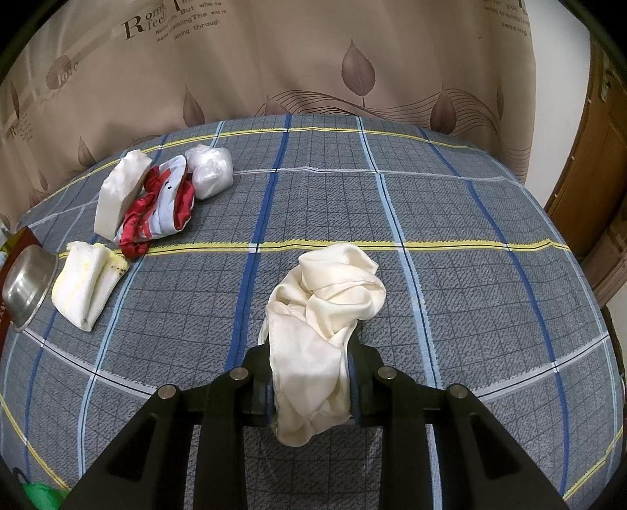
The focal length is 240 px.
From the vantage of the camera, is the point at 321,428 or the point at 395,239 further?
the point at 395,239

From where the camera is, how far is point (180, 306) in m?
0.138

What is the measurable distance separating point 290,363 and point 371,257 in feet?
0.329

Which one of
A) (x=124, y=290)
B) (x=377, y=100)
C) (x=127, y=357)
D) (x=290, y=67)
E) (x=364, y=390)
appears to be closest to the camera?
(x=364, y=390)

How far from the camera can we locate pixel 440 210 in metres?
0.191

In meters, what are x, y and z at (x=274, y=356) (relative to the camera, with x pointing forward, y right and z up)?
(0.084, -0.014, -0.033)

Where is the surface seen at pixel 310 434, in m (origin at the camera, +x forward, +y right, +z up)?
(0.079, -0.001, -0.067)

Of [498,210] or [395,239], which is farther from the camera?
[498,210]

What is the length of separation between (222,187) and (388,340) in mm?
191

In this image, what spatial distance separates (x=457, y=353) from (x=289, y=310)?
3.82 inches

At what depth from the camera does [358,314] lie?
9.7 centimetres

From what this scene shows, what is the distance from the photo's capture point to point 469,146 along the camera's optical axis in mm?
300

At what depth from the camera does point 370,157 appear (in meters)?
0.253

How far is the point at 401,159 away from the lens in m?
0.253

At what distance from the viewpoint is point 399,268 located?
0.152 meters

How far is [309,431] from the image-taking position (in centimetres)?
7.9

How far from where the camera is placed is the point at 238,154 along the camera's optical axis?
0.882 feet

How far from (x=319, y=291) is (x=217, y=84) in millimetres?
364

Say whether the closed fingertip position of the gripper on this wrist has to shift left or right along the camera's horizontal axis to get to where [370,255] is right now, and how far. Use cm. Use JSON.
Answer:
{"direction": "right", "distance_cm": 3.8}

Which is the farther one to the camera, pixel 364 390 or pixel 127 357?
pixel 127 357

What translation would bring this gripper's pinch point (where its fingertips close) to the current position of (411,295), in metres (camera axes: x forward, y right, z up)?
(0.010, 0.060, 0.019)

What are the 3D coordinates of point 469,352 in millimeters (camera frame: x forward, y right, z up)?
(111, 90, -49)

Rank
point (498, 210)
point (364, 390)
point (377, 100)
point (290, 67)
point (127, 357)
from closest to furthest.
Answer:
point (364, 390) < point (127, 357) < point (498, 210) < point (290, 67) < point (377, 100)

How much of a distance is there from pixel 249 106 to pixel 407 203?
29.0 cm

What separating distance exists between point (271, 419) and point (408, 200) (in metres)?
0.200

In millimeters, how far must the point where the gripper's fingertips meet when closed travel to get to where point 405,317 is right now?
53

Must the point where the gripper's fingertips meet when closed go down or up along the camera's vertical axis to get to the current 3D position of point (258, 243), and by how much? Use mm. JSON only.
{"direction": "up", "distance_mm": 53}
